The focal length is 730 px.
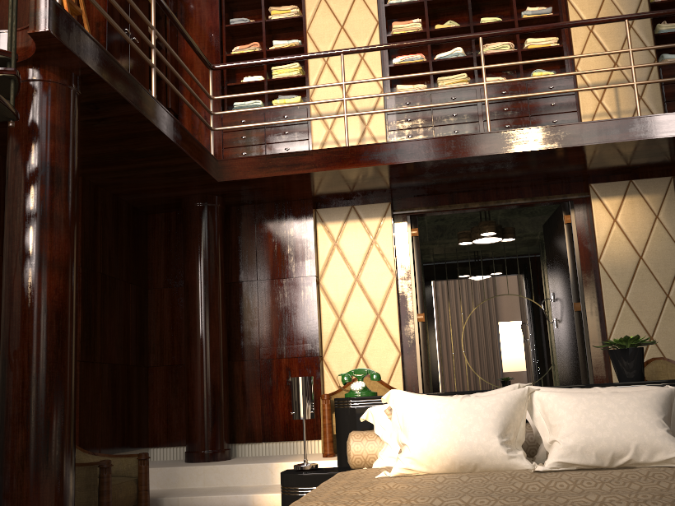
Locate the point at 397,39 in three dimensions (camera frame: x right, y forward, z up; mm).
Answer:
(502, 6153, 1797)

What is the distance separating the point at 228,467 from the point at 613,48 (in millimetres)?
4203

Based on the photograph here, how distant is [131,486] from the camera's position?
156 inches

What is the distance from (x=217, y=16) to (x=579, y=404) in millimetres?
4956

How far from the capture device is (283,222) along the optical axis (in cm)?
569

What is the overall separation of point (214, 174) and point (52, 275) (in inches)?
81.4

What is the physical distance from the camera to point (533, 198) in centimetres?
562

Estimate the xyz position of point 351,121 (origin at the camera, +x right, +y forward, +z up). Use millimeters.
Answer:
(109, 5854, 1053)

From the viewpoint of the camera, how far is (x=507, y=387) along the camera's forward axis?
297cm

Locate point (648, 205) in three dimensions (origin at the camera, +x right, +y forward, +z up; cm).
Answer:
(230, 537, 35)

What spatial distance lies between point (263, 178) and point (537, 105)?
226 cm

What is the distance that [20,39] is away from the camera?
3.29 meters

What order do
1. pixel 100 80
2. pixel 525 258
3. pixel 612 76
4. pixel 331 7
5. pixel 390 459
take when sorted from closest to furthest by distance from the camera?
pixel 390 459 < pixel 100 80 < pixel 612 76 < pixel 331 7 < pixel 525 258

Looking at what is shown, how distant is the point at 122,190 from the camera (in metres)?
5.22

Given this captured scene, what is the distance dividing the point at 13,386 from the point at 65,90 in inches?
52.6

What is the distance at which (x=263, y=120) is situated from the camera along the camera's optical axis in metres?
6.05

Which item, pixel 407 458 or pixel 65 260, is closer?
pixel 407 458

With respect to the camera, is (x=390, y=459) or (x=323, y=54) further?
(x=323, y=54)

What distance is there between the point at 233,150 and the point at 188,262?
116 centimetres

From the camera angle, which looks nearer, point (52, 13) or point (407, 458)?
point (407, 458)

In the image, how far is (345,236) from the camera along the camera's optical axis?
568cm

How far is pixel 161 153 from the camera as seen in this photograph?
4516 mm

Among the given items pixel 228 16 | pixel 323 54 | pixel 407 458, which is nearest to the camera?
pixel 407 458
